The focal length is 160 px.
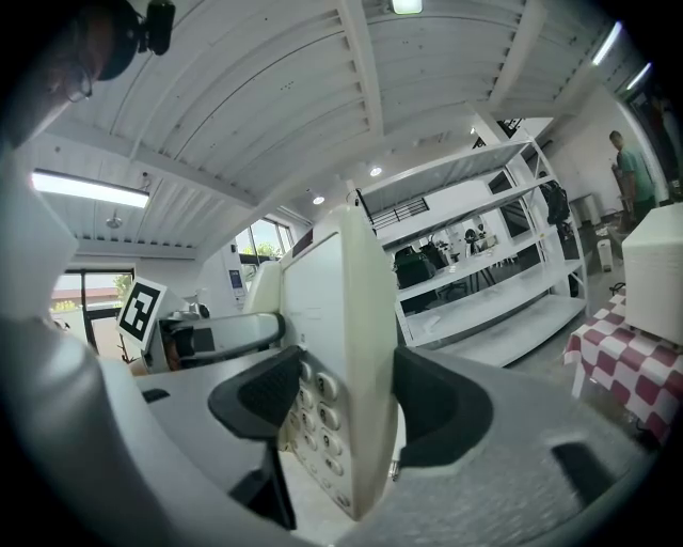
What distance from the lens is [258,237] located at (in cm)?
538.1

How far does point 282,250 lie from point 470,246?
638.8 centimetres

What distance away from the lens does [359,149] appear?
1707mm

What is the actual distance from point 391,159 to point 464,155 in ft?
20.236

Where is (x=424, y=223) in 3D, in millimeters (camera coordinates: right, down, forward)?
(588, -330, 1076)

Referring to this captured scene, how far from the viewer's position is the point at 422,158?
547.2 centimetres

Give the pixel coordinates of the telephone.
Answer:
(347, 354)

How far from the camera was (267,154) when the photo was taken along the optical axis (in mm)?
1560

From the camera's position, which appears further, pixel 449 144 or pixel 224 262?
pixel 449 144

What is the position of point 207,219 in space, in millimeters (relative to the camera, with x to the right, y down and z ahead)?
(-2228, -816, 2124)

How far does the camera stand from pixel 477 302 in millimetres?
1221

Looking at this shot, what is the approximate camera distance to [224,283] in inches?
128.64

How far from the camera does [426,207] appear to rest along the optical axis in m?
6.893

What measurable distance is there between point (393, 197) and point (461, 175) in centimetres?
86.6

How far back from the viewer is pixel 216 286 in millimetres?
3033

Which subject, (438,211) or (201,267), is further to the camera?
(438,211)

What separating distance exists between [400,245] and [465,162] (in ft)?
3.400

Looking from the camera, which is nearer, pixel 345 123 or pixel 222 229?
pixel 345 123
